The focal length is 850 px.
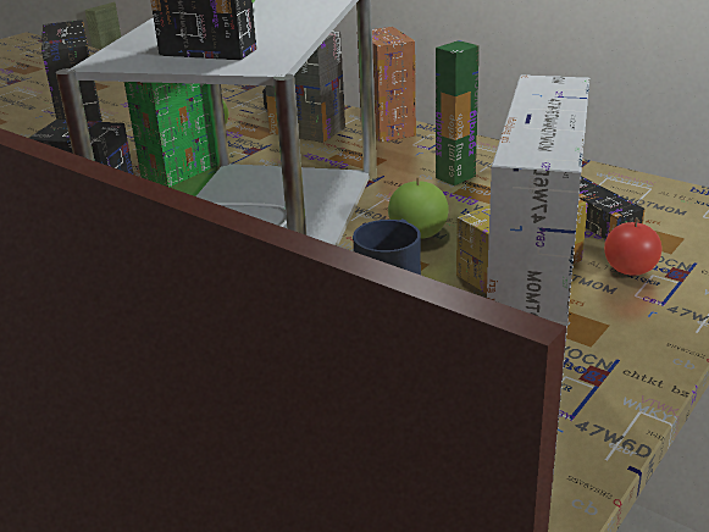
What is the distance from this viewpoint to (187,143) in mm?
1212

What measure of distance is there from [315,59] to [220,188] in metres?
0.255

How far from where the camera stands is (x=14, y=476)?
39.01 inches

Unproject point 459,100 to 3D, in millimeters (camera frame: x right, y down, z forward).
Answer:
(139, -219, 1116)

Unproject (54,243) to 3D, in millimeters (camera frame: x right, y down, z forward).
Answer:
(-243, -18, 684)

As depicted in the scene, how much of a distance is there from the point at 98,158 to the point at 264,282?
0.483m

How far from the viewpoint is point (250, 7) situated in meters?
0.830

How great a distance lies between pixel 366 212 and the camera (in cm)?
111.7

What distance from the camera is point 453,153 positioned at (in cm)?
115.1

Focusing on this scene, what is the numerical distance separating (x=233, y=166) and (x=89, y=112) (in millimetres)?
216

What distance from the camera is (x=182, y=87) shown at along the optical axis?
1173 millimetres

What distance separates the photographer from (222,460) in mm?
662

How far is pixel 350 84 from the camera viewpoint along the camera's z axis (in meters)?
1.819

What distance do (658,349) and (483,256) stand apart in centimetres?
19.9

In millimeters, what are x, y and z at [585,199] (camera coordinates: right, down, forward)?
(283, -82, 1041)

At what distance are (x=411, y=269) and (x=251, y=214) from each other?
0.298 metres

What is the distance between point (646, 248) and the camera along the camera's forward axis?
921 mm
